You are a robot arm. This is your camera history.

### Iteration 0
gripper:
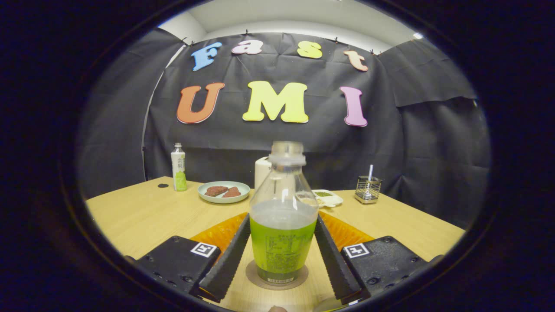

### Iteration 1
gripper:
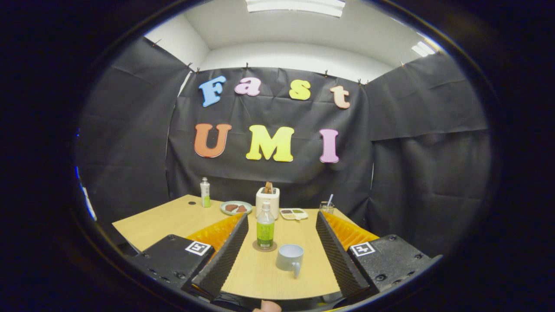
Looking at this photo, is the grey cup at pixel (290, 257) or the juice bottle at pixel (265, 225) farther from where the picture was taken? the juice bottle
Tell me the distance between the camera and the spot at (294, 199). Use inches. roughly 38.6 inches
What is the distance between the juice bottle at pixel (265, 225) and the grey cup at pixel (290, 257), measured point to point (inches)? roughly 6.2 inches
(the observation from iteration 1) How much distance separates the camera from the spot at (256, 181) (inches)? roughly 38.1 inches
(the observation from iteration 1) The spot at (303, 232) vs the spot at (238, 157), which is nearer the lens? the spot at (303, 232)
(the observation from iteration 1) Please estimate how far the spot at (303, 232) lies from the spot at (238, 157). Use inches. roughly 28.4 inches
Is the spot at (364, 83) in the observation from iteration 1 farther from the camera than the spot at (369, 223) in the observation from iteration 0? yes
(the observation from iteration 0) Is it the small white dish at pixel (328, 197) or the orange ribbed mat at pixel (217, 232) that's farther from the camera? the small white dish
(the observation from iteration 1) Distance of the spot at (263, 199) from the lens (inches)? roughly 26.7 inches
